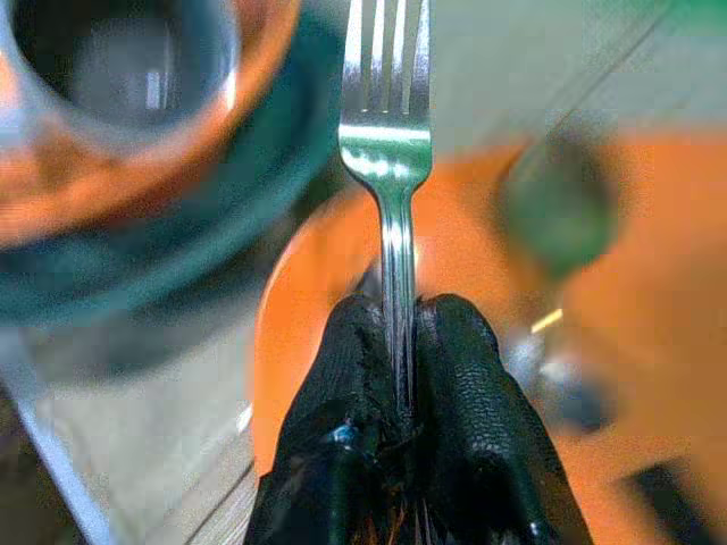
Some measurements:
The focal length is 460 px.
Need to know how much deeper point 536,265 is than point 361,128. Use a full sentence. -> Point 536,265 sits deeper in the scene than point 361,128, by 4.3 cm.
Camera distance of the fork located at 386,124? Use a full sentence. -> The range from the camera to the fork located at 386,124 is 11.4 cm.
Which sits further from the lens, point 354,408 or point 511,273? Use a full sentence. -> Of point 511,273 and point 354,408, the one farther from the camera is point 511,273.
